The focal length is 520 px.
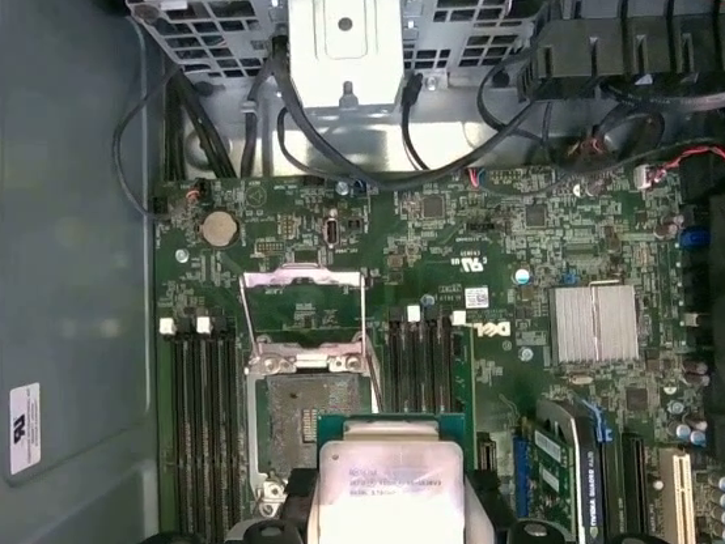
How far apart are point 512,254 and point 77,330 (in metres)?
0.225

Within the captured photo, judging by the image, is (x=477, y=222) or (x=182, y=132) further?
(x=182, y=132)

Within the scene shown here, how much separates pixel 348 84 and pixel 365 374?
0.513 feet

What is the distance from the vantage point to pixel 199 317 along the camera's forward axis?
282mm

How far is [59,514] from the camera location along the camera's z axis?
0.207 meters

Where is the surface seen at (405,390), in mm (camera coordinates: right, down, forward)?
(24, 67, 293)

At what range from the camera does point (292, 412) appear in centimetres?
29.3

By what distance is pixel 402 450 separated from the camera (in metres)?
0.150

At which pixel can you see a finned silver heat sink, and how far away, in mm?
[596,323], 288 mm

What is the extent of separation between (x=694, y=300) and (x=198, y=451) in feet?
0.965

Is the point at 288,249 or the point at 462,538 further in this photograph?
the point at 288,249

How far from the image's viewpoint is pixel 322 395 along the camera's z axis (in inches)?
11.51

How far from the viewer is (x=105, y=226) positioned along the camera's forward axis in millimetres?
251

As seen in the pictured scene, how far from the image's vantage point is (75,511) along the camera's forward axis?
0.219 m

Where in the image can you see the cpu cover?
(305, 302)

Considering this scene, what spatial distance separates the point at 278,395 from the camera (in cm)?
29.3

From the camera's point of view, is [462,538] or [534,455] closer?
[462,538]

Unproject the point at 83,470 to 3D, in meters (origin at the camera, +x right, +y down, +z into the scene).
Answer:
(-0.123, 0.087, 0.225)

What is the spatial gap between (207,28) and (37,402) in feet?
0.609
